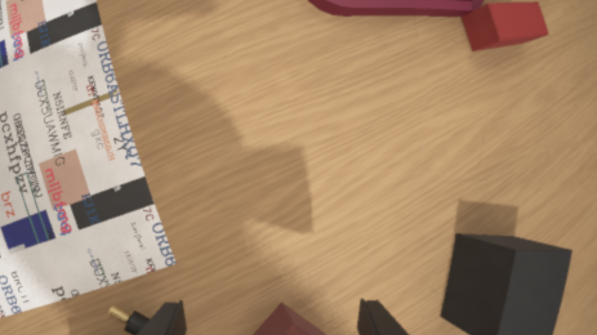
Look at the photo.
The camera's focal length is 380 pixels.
The spot at pixel (x=444, y=173): less than 4 in from camera?
Answer:
no
Verify: the plug at (x=132, y=322) has smaller depth from the camera than the block at (x=504, y=25).
Answer:
yes
So how far is the block at (x=504, y=25) from the spot at pixel (x=589, y=181)? Round it.
Answer:
6 in
Distance of the spot at pixel (x=513, y=192) from the lens? Round it.
Answer:
9 in
